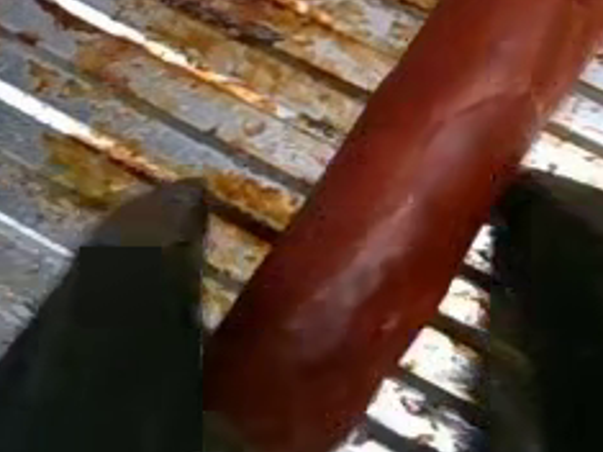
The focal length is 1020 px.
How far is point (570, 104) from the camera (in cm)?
11.3
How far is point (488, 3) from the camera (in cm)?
10.5
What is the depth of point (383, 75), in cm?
11.3
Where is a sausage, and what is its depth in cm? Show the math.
Location: (470, 98)
Edge pixels: (402, 62), (533, 142)
Size in the image = √((533 − 402)² + (142 − 62)²) = 153 px
Real size ≈ 1.6 cm
Distance = focal length × real size / size in the image = 1020 × 1.6 / 153 = 10.7 cm
